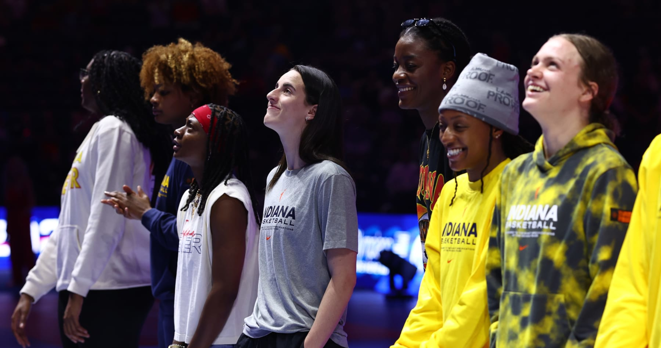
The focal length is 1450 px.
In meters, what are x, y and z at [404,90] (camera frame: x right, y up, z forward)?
(0.30, 0.33, 5.78)

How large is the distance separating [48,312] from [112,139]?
922cm

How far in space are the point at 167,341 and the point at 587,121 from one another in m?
3.31

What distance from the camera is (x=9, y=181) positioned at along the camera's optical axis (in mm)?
20828

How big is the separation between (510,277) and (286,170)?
6.93 feet

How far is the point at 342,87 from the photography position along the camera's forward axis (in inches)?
912

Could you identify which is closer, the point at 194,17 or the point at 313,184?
the point at 313,184

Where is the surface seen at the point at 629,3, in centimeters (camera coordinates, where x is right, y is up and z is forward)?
(476, 271, 2309)

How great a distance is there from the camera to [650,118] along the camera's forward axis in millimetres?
19828

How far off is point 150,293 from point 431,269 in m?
3.03

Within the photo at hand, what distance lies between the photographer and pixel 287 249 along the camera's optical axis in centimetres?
561

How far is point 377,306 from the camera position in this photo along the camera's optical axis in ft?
53.9

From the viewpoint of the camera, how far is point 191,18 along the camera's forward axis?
25062mm

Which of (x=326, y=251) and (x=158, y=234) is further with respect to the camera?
(x=158, y=234)

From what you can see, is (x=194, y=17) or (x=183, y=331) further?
(x=194, y=17)

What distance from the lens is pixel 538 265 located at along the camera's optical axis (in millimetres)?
3973

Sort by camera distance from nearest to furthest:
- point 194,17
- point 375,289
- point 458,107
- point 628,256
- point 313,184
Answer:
point 628,256
point 458,107
point 313,184
point 375,289
point 194,17

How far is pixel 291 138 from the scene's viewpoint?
5.98m

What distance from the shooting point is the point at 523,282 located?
4074 mm

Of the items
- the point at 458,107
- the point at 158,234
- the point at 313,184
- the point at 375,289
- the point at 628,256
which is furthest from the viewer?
the point at 375,289

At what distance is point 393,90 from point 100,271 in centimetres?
1588

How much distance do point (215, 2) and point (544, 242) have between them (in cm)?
2181

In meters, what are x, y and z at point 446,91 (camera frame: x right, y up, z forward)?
(0.46, 0.33, 5.79)
